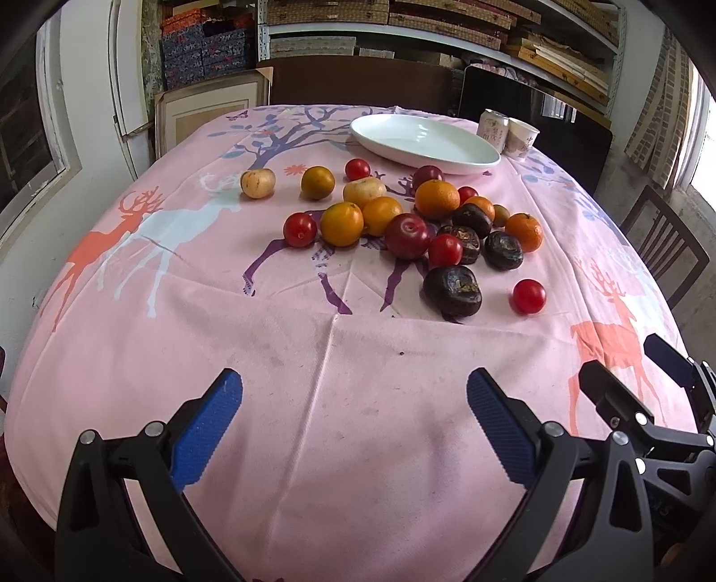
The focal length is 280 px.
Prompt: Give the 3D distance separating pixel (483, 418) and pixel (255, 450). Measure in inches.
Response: In the real scene, pixel (483, 418) and pixel (255, 450) are separated by 4.6 in, point to point.

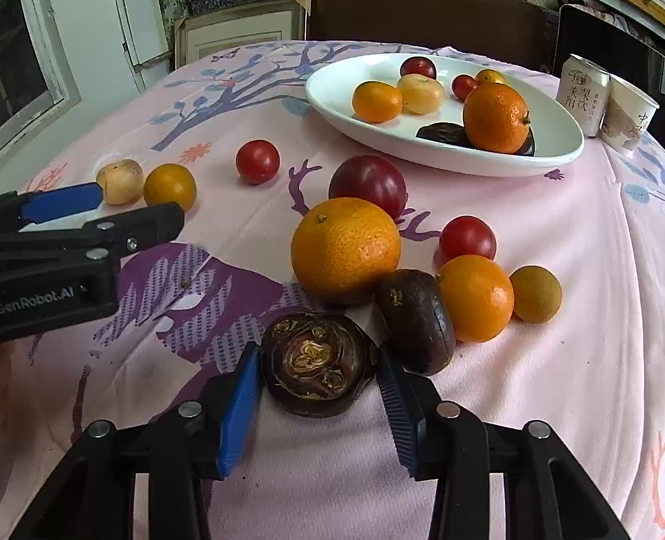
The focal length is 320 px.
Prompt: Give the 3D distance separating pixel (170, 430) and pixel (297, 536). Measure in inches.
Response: In the real scene, pixel (170, 430) and pixel (297, 536) are separated by 2.6 in, point to point.

